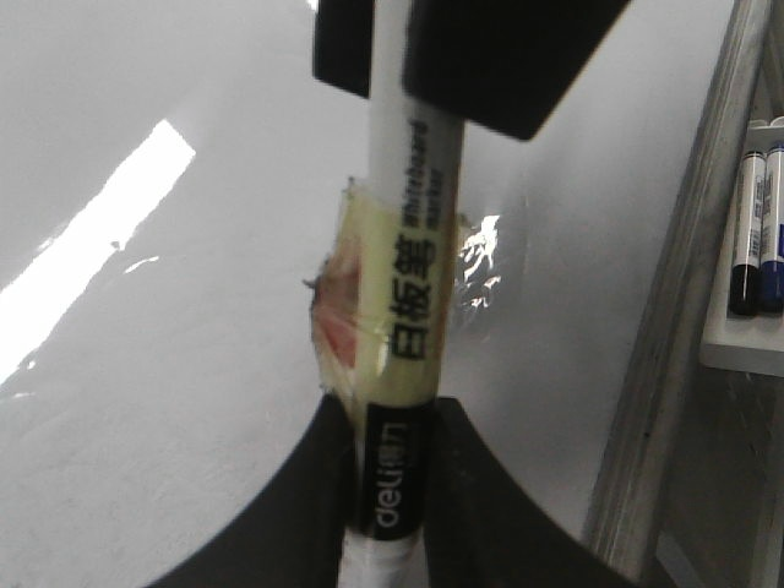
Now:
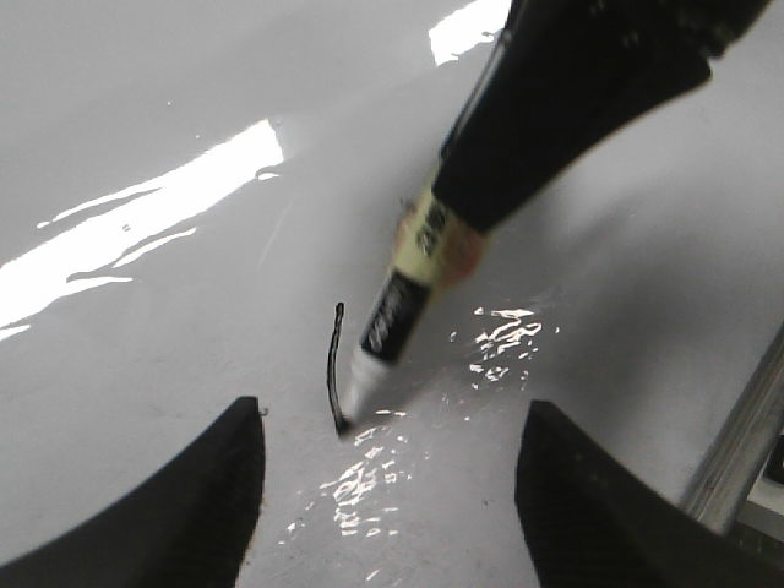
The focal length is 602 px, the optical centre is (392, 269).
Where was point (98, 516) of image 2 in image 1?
on the gripper
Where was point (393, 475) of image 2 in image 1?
hidden
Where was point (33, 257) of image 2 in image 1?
out of view
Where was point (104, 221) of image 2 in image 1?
out of view
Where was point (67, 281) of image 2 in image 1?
out of view
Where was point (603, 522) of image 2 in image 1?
on the gripper
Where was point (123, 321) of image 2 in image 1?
out of view
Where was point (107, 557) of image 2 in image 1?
on the gripper
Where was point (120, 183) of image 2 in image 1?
out of view
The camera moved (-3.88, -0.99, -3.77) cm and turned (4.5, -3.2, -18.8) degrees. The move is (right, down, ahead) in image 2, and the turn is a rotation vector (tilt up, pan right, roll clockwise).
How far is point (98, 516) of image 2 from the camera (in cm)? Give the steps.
Match in image 1: it moves with the camera, so can't triangulate
Depth ≈ 7.3 cm
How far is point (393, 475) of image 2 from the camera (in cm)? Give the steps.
Match in image 1: hidden, so can't triangulate
Depth ≈ 19.0 cm
